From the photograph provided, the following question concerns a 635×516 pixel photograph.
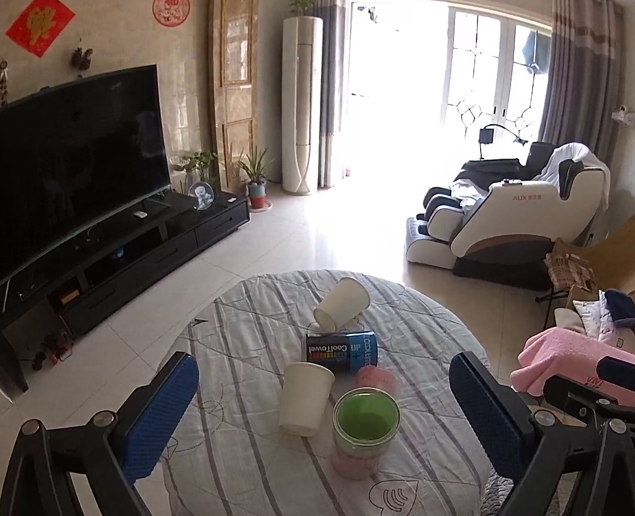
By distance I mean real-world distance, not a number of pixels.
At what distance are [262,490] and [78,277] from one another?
1480 mm

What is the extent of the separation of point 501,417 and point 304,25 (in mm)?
2827

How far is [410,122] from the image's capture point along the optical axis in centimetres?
285.8

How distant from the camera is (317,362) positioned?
42.1 centimetres

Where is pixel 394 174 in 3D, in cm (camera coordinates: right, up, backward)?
(86.0, 93.7, -324.3)

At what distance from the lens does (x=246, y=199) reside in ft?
7.339

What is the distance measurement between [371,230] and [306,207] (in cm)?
64.6

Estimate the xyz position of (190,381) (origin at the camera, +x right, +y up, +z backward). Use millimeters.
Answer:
(-49, -47, -101)

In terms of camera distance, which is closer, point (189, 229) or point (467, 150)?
point (189, 229)

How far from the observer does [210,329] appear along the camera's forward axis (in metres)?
0.517

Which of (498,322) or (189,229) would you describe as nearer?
(498,322)

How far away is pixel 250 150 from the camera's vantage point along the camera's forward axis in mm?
2519

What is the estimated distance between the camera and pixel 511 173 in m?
1.824

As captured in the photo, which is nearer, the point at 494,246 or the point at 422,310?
the point at 422,310

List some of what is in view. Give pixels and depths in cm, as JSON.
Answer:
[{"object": "tipped cup", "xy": [341, 302], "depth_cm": 51.7}]

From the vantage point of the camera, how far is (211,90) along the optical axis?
1.924 meters

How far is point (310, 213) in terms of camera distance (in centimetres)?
255.4

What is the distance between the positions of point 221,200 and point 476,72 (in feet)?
8.042
